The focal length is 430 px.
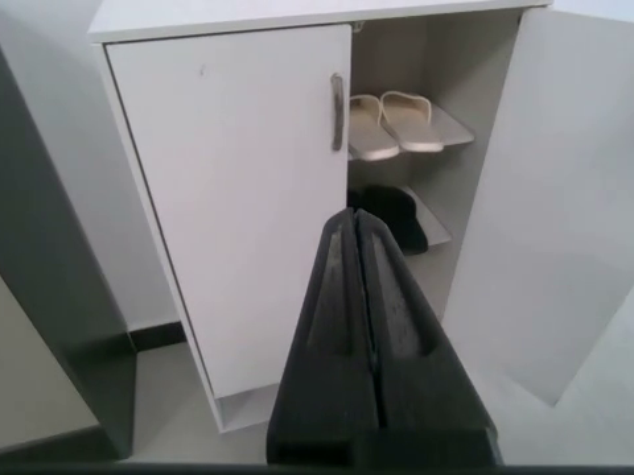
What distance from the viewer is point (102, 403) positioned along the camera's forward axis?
2.445 feet

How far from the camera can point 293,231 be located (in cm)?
59.2

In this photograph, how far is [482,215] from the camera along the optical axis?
2.243 feet

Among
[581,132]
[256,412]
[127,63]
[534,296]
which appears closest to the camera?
[127,63]

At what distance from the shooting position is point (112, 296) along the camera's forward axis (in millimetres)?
916

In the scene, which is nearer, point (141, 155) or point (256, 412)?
point (141, 155)

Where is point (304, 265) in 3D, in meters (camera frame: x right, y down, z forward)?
(-0.018, 0.042, 0.634)

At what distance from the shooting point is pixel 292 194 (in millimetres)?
556

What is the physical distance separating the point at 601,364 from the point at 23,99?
1.27m

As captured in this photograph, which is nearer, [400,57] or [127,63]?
[127,63]

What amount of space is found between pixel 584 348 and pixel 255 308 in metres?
0.51

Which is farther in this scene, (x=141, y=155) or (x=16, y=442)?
(x=16, y=442)

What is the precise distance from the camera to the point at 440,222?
2.677 feet

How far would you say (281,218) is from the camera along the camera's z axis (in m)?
0.57

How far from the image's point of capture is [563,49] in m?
0.51

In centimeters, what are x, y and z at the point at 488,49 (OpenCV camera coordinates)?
(24.4, -26.7, 60.7)

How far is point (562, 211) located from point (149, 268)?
76.3 cm

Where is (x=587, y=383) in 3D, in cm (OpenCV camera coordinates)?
(61.6, 33.3, 95.7)

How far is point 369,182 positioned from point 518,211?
343 millimetres

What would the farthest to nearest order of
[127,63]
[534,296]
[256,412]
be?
[256,412], [534,296], [127,63]

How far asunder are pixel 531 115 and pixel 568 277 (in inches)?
9.49

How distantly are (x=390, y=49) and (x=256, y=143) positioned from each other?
0.40 meters

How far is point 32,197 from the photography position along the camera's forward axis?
624 mm
